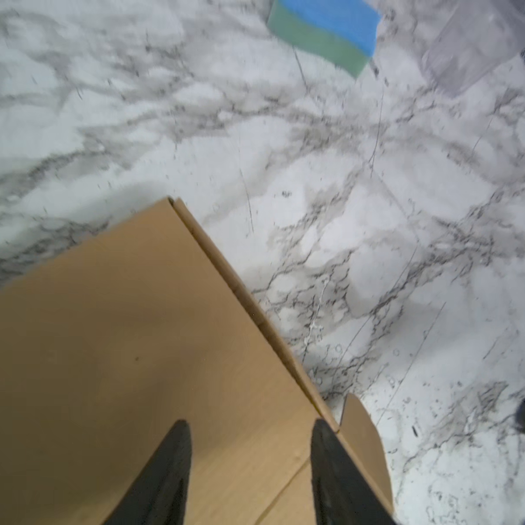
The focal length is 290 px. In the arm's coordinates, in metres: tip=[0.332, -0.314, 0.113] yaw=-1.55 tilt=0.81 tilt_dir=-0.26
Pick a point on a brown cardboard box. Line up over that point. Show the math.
Brown cardboard box: at (19, 411)
Where the gripper would land: (214, 415)
Offset right in the image ≈ -0.085 m
Offset up in the image ≈ 0.005 m
Image right, in the arm's axes = (cos(yaw), sin(yaw)) = (cos(-1.55), sin(-1.55)) = (0.021, -1.000)
Image up, in the arm's axes = (-sin(yaw), cos(yaw)) = (1.000, 0.021)
Move = offset right * image right + offset up * image up = -0.085 * (0.021, -1.000) + 0.005 * (1.000, 0.021) = (0.003, 0.085) m
New position = tip + move = (0.332, -0.314) + (0.003, 0.085) = (0.335, -0.229) m
Distance to move = sqrt(0.003^2 + 0.085^2) = 0.085 m
Lined up before the move (within 0.02 m)? 0.085 >= 0.02, so no
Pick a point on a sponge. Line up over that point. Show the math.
Sponge: at (330, 28)
Where the gripper would land: (214, 415)
Offset right in the image ≈ 0.108 m
Offset up in the image ≈ 0.315 m
Image right, in the arm's axes = (cos(yaw), sin(yaw)) = (cos(-1.55), sin(-1.55)) = (0.021, -1.000)
Image up, in the arm's axes = (-sin(yaw), cos(yaw)) = (1.000, 0.021)
Move = offset right * image right + offset up * image up = 0.108 * (0.021, -1.000) + 0.315 * (1.000, 0.021) = (0.317, -0.101) m
New position = tip + move = (0.332, -0.314) + (0.317, -0.101) = (0.649, -0.415) m
Distance to move = sqrt(0.317^2 + (-0.101)^2) = 0.333 m
Lined up before the move (within 0.02 m)? 0.333 >= 0.02, so no
